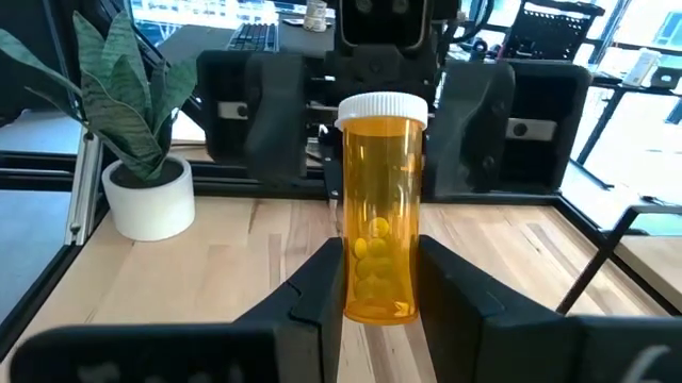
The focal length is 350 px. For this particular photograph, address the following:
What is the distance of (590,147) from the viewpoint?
3016 millimetres

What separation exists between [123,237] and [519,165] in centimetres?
44.8

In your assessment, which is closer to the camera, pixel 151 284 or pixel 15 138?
pixel 151 284

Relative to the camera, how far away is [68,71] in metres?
0.389

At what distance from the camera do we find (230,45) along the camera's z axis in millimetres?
952

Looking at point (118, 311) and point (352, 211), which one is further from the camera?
point (118, 311)

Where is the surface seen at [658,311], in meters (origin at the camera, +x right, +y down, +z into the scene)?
(0.403, 0.155, 0.444)

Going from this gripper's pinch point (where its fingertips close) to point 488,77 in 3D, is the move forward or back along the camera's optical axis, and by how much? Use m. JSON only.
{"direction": "forward", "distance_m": 0.038}

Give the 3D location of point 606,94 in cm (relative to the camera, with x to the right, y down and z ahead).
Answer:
(215.2, -81.7, 283.7)

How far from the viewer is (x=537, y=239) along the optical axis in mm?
541

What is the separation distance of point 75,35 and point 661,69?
314.8 centimetres

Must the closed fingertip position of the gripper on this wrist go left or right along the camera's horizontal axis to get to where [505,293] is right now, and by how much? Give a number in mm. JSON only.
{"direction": "right", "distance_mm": 21}

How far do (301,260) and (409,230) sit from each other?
353mm

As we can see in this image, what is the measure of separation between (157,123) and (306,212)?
9.09 inches

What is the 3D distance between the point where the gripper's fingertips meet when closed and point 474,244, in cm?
44.4

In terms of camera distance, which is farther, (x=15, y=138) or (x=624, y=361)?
(x=15, y=138)

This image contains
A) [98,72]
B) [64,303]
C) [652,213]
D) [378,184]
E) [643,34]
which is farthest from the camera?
[643,34]

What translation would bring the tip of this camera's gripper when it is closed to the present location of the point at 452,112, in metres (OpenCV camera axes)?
(0.033, -0.052, 0.033)

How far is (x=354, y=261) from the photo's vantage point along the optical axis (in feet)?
0.319

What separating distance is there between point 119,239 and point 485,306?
1.539 feet

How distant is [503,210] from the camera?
60.4cm

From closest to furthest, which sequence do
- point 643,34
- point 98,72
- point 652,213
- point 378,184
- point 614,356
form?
point 614,356 → point 378,184 → point 652,213 → point 98,72 → point 643,34

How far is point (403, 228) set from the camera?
0.319 feet

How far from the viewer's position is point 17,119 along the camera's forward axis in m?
2.463

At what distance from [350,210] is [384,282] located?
23 mm

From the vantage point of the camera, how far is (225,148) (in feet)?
0.610

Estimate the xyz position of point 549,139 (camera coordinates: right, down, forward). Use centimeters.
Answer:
(9.2, -2.4, 15.7)
